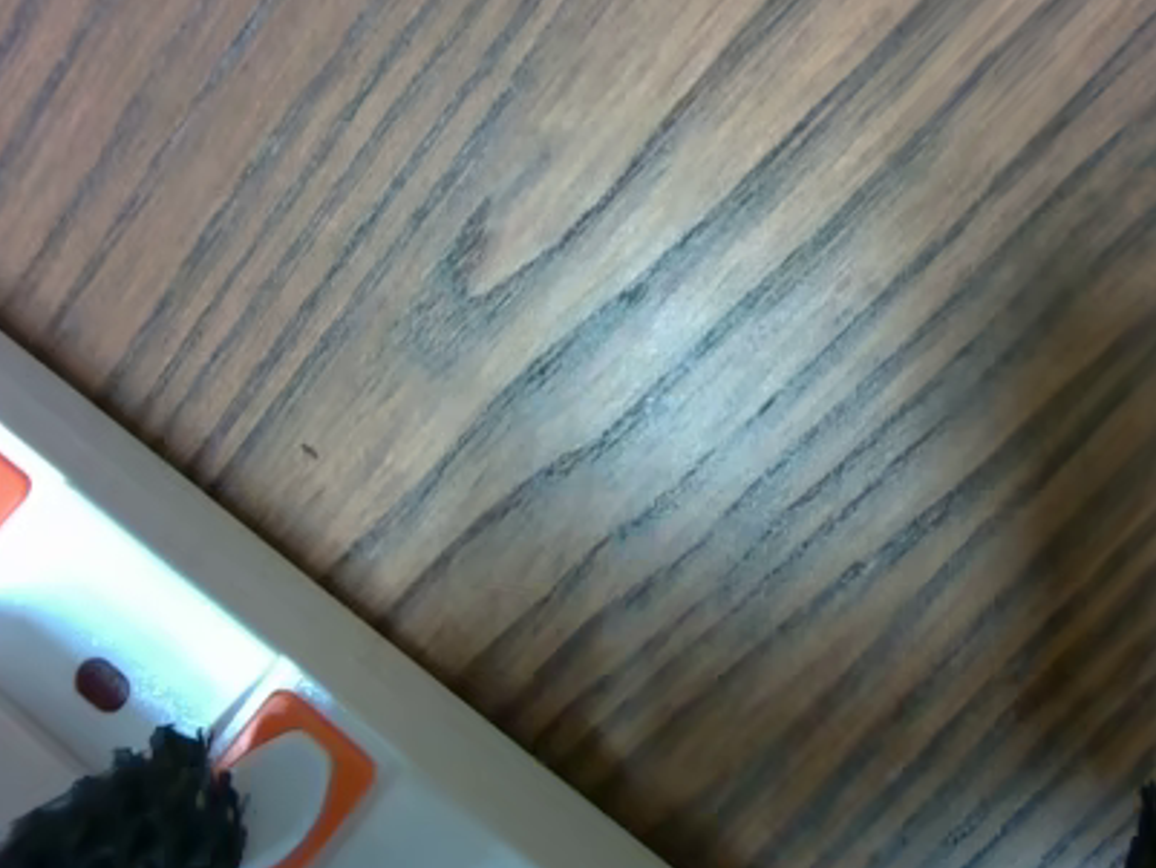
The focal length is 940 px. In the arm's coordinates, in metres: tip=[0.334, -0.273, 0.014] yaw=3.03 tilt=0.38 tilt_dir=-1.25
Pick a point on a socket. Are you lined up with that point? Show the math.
Socket: at (56, 586)
Spot straight below the gripper: (739, 715)
Gap right in the image: about -0.077 m
Gap up in the image: about 0.017 m
Image right, in the arm's axes = (cos(yaw), sin(yaw)) = (cos(3.03), sin(3.03)) = (-0.994, 0.111)
Image up, in the arm's axes = (-sin(yaw), cos(yaw)) = (-0.111, -0.994)
Move = gap right * image right + gap up * image up = -0.077 * (-0.994, 0.111) + 0.017 * (-0.111, -0.994) = (0.075, -0.025) m
New position = tip + move = (0.334, -0.273) + (0.075, -0.025) = (0.409, -0.298) m
Length of the move = sqrt(0.075^2 + (-0.025)^2) = 0.079 m
Lined up (within 0.02 m)? 0.079 >= 0.02, so no
